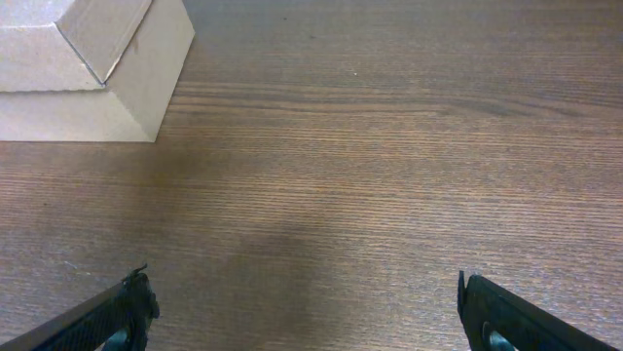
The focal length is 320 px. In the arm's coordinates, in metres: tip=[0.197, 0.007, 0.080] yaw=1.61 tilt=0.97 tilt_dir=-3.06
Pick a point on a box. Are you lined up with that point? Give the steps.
Box: pixel (85, 93)
Going straight down, the gripper lands at: (317, 324)
Error right in the picture ≈ -0.145 m
Error up in the picture ≈ 0.126 m
Picture right, in the arm's axes = (cos(yaw), sin(yaw)) = (cos(1.61), sin(1.61)) = (-0.039, 0.999)
Picture up, in the arm's axes = (-sin(yaw), cos(yaw)) = (-0.999, -0.039)
Move = error right * picture right + error up * picture up = -0.145 * (-0.039, 0.999) + 0.126 * (-0.999, -0.039) = (-0.120, -0.150) m
New position = tip + move = (0.197, 0.007) + (-0.120, -0.150) = (0.077, -0.143) m
Distance to move = sqrt((-0.120)^2 + (-0.150)^2) = 0.192 m
Lined up (within 0.02 m)? 0.192 >= 0.02, so no
